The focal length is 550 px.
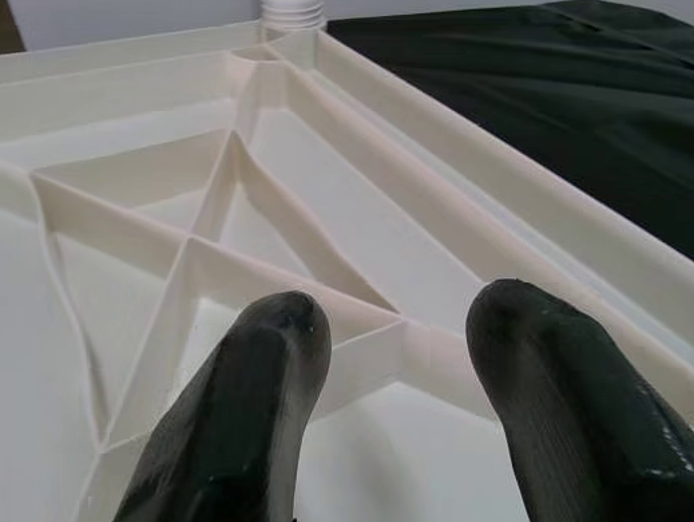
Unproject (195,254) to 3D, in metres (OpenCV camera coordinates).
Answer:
(-0.056, -0.002, 0.203)

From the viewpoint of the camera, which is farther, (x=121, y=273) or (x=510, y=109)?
(x=510, y=109)

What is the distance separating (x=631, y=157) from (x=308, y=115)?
0.211m

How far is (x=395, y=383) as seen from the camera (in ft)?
0.606

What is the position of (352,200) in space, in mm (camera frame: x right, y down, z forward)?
(3, -31, 276)

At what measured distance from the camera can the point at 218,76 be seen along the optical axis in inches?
14.41

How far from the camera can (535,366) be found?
0.076 metres

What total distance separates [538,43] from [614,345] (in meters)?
0.525

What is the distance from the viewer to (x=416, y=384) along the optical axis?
183 millimetres

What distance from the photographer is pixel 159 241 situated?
0.210m

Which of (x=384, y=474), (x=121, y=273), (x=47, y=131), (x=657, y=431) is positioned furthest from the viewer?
(x=47, y=131)

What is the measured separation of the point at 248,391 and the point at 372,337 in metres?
0.107

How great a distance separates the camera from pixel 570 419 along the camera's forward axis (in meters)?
0.066

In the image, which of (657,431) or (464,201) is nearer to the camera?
(657,431)

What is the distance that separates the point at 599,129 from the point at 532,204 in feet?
0.560

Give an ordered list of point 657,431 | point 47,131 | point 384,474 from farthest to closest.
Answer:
point 47,131
point 384,474
point 657,431

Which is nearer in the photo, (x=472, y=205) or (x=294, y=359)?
(x=294, y=359)

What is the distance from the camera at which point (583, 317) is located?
0.257ft

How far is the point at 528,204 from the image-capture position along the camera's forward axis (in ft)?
0.848

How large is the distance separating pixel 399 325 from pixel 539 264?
7.0 centimetres

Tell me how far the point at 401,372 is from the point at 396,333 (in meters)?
0.017

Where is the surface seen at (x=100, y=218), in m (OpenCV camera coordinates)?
(-0.099, -0.017, 0.218)

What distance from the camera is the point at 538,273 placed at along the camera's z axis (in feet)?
0.690
